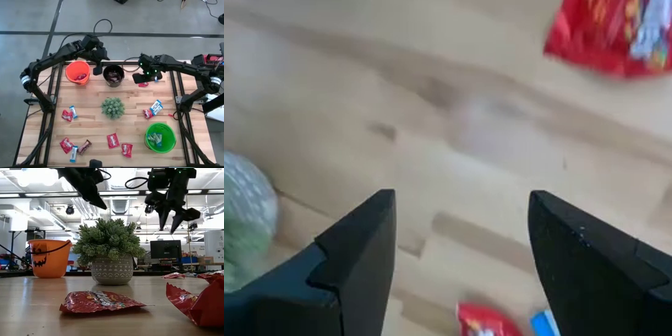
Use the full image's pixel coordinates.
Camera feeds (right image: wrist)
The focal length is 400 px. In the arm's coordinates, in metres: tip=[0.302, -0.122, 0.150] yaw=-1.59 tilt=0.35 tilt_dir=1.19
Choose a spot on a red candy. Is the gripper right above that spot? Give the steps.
Red candy: at (635, 0)
Where the gripper would land: (530, 119)
Error right in the image ≈ 0.052 m
Error up in the image ≈ 0.069 m
Image right, in the arm's axes = (cos(yaw), sin(yaw)) = (cos(-1.59), sin(-1.59)) = (-0.019, -1.000)
Image up, in the arm's axes = (-sin(yaw), cos(yaw)) = (1.000, -0.019)
Move = error right × image right + error up × image up = 0.052 × (-0.019, -1.000) + 0.069 × (1.000, -0.019) = (0.068, -0.053) m
Target = tip + move = (0.302, -0.122) + (0.068, -0.053) = (0.370, -0.175) m
Length of the move = √(0.068² + (-0.053)²) = 0.086 m
Lined up (within 0.02 m)? 0.086 ≥ 0.02, so no
